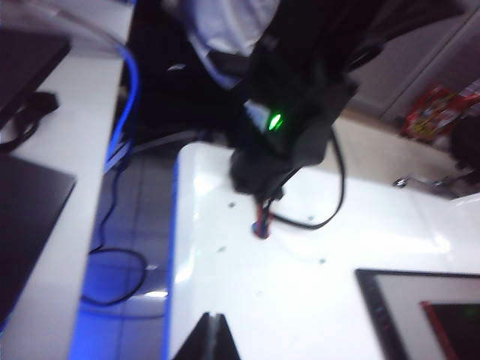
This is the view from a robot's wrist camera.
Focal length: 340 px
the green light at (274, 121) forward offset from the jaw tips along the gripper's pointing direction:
189 millimetres
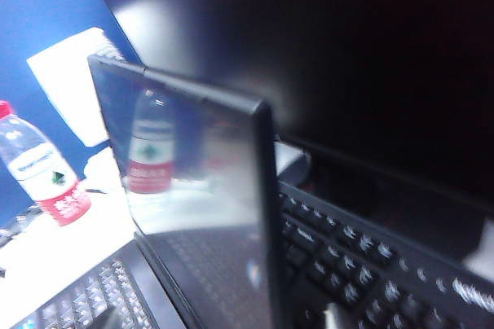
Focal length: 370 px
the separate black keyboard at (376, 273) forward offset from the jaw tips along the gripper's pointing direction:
149 millimetres
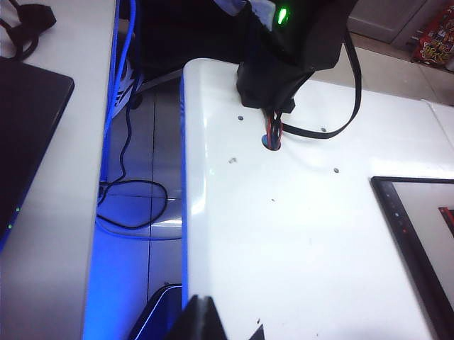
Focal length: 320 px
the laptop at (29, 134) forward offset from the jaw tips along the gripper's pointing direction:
87 millimetres
